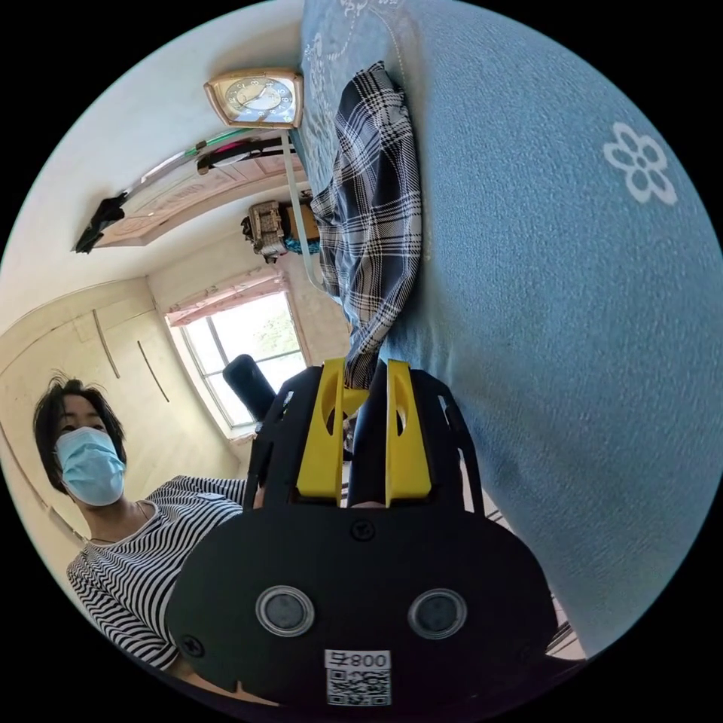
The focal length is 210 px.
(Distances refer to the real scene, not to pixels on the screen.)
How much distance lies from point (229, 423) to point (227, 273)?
3.494 m

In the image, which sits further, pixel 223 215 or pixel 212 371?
pixel 212 371

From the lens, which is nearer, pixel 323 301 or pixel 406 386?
pixel 406 386

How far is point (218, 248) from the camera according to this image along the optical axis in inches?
108.67

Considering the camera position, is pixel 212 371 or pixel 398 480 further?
pixel 212 371

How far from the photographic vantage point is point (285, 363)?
165.75 inches

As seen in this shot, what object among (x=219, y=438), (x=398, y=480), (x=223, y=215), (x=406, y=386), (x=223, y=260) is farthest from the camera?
(x=219, y=438)

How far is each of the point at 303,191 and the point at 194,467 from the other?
5.058m

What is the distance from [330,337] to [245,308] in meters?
1.729

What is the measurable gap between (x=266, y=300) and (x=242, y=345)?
1048mm

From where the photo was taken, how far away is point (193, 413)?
11.845 ft

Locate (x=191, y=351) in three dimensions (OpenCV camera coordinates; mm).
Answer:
(-3519, -353, 3588)

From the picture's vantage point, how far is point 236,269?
3013 mm

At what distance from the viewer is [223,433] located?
4.299 meters

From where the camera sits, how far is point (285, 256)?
3.119 metres

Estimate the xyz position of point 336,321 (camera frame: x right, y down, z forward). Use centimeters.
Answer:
(-44.6, -87.3, 392.7)

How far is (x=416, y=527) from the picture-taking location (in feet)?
0.146

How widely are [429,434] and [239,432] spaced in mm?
5523

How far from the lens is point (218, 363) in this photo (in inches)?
153.13

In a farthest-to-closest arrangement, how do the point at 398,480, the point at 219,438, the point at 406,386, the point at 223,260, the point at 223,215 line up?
the point at 219,438
the point at 223,260
the point at 223,215
the point at 406,386
the point at 398,480

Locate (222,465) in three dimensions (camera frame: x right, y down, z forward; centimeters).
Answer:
(-320.7, 225.4, 402.3)

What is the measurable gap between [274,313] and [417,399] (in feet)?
13.270

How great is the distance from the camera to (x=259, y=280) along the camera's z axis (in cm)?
319.3
